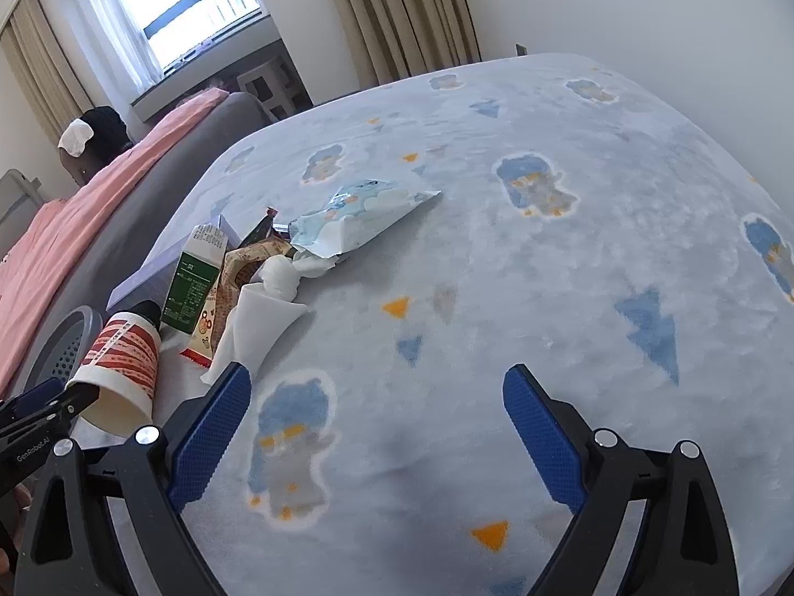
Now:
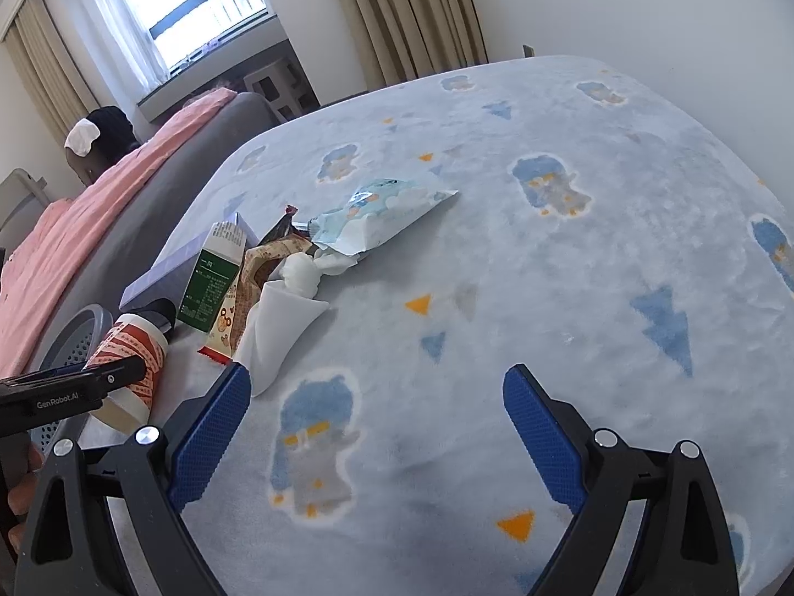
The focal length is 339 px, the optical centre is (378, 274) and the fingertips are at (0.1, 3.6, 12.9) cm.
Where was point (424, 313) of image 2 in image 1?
[401, 316]
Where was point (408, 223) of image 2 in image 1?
[387, 224]
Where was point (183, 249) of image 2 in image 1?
[168, 251]
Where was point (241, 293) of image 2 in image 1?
[221, 296]
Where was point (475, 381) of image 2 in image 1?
[451, 386]
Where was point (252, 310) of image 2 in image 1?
[231, 312]
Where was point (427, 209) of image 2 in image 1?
[408, 210]
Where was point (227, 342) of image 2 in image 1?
[208, 344]
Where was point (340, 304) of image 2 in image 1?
[318, 306]
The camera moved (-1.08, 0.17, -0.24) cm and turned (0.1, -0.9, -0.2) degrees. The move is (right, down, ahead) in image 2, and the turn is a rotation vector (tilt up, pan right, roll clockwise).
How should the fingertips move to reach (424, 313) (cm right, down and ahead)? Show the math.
In image 1: (401, 316)
Lens distortion: small
Corrected for the turn = (401, 316) rotated by (-0.1, 0.9, 0.2) degrees = (406, 317)
Parallax in x = 406 - 424 = -18 px
Pixels from centre = 406 - 378 = 28 px
Depth = (focal length * move right - pixels from centre * move ahead) / parallax = (339 * (-1.08) - 28 * (-0.24)) / (-18) = (-366.12 - (-6.72)) / (-18) = -359.4 / (-18) = 20.0 cm
Right of the camera = (x - centre x) * depth / focal length = (424 - 378) * 20.0 / 339 = 2.7 cm
Down from the camera = (y - centre y) * depth / focal length = (313 - 274) * 20.0 / 339 = 2.3 cm
Offset = (right, down, depth) - fingertips = (2.7, 2.3, 20.0) - (0.1, 3.6, 12.9) = (2.6, -1.3, 7.1) cm
Is that point where the fingertips would close? no
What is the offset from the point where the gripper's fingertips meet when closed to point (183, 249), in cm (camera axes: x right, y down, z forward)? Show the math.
In image 1: (168, 251)
Lens distortion: too large to triangulate
Depth ~ 27.0 cm
Right of the camera ~ -17.7 cm
Down from the camera ~ -2.3 cm
Offset = (right, down, depth) - fingertips = (-17.7, -2.3, 27.0) - (0.1, 3.6, 12.9) = (-17.8, -5.9, 14.1) cm
Is that point where the fingertips would close? no
